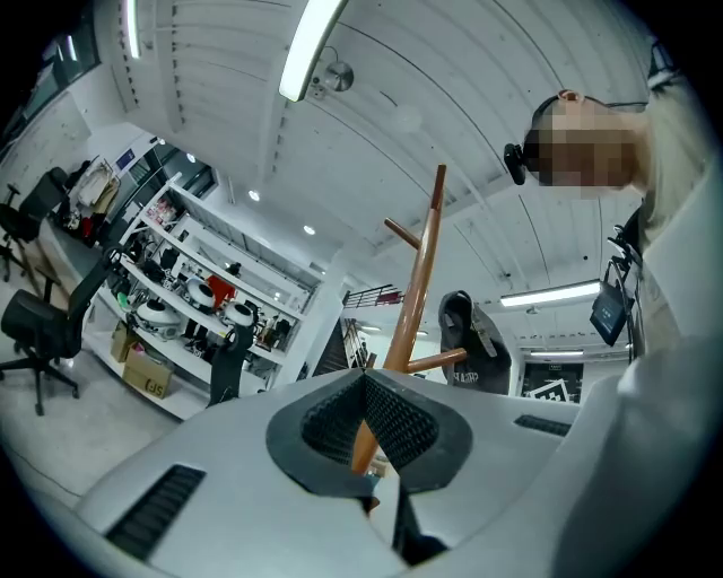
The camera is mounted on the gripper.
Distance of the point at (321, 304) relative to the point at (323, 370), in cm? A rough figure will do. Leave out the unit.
292

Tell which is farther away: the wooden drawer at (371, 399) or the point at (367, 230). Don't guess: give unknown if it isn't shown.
unknown

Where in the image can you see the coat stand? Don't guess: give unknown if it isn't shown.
(416, 282)

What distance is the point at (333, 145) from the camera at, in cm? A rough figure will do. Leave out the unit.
137

